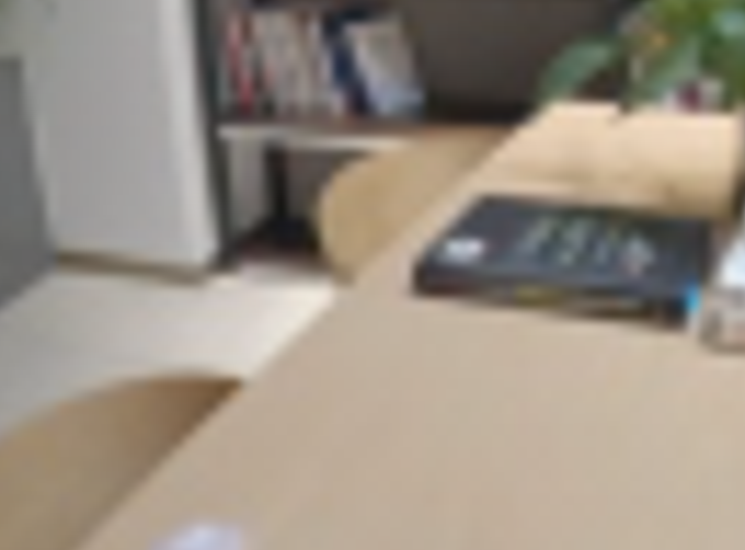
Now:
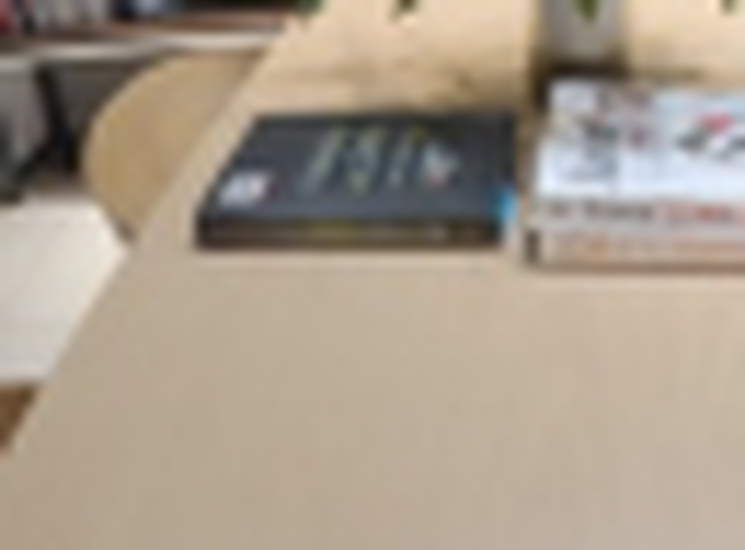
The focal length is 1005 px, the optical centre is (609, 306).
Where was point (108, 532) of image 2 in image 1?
[293, 493]
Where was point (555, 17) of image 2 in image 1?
out of view
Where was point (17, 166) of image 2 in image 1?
[236, 236]
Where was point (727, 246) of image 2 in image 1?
out of view
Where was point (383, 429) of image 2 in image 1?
[553, 452]
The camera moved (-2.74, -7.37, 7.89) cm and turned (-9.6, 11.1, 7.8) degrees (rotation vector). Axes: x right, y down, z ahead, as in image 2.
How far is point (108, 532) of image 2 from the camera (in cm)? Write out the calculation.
Same point in image 1: (293, 493)
Lens distortion: too large to triangulate
Depth ≈ 51.3 cm
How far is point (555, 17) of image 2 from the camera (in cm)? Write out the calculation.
Same point in image 1: out of view, so can't triangulate
Depth ≈ 88.1 cm
